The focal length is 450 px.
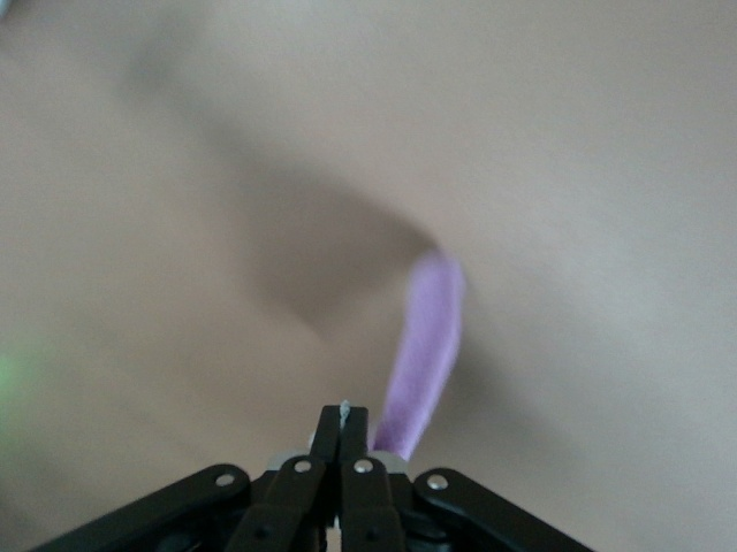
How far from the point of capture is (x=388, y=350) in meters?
0.476

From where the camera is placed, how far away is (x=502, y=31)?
36.6 cm

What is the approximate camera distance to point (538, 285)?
17.30 inches

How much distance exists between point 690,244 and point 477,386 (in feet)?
0.811

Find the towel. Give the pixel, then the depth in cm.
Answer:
[424, 345], 45.1 cm

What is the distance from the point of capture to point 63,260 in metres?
0.468

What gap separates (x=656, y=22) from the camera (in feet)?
1.168

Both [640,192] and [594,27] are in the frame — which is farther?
[640,192]

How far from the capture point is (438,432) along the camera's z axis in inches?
20.01

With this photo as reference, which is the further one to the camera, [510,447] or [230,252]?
[510,447]

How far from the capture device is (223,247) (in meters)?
0.450

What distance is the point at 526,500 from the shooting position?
52.9 centimetres

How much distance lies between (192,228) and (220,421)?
234mm

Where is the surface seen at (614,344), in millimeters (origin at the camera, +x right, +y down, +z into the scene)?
(248, 65, 454)

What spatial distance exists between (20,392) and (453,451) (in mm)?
523

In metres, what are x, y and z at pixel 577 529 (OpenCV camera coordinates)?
(0.250, 0.303, 0.538)

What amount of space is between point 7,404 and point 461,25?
0.658m

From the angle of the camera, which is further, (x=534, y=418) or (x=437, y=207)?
(x=534, y=418)
